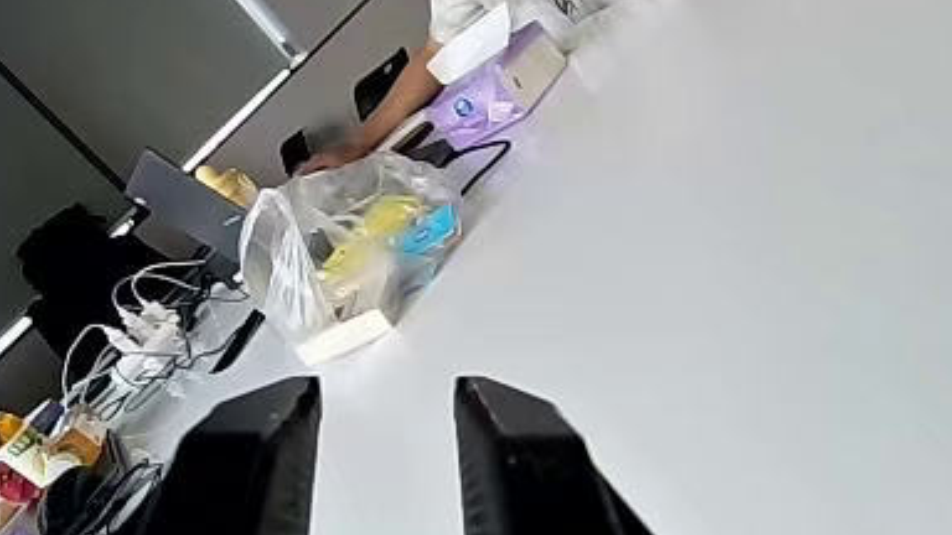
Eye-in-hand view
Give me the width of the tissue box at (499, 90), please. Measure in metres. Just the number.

0.065

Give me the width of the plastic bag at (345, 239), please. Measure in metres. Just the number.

0.186

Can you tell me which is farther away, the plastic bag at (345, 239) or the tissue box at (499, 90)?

tissue box

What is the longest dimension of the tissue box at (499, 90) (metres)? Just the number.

0.150

